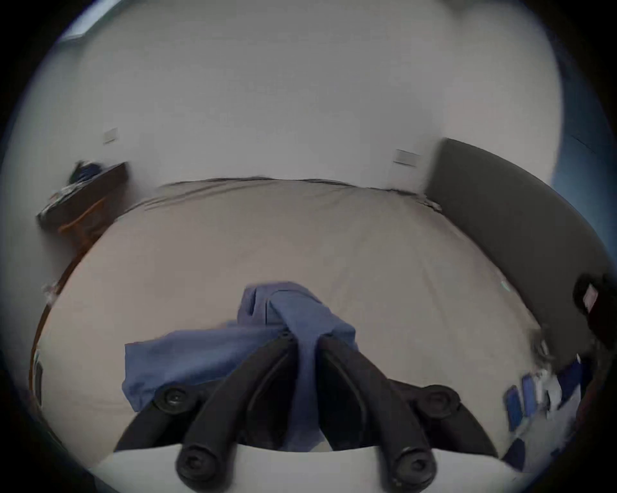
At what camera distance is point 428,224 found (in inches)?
32.93

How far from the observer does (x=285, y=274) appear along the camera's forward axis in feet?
1.59

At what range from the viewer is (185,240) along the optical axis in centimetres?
54.9

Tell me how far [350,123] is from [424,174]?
2.243ft

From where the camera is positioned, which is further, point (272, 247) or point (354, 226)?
point (354, 226)

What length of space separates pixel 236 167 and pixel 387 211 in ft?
2.99

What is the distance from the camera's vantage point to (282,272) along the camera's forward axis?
49.1cm

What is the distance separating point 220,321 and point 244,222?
40.9cm

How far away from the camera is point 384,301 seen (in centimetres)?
44.1

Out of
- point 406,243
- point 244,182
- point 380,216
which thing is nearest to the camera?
point 406,243

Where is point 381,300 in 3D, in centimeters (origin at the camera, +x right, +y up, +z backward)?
(19.1, -14.0, -44.2)

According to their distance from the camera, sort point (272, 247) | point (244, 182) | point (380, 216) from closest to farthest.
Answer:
point (272, 247)
point (380, 216)
point (244, 182)

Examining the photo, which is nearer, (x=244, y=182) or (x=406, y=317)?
(x=406, y=317)

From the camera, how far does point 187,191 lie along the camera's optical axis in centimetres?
87.8

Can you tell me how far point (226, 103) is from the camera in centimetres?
74.4

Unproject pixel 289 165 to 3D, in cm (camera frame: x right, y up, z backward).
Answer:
(-11.6, 50.1, -103.6)

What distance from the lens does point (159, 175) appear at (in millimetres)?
920

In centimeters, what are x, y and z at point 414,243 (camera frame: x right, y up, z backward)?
(43.5, 1.6, -67.1)

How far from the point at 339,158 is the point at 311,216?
21.36 inches

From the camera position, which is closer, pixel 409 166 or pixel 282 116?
pixel 282 116

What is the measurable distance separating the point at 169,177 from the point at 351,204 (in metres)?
1.19

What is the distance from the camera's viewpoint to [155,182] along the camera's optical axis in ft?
3.08

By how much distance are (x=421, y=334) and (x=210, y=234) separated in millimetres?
718
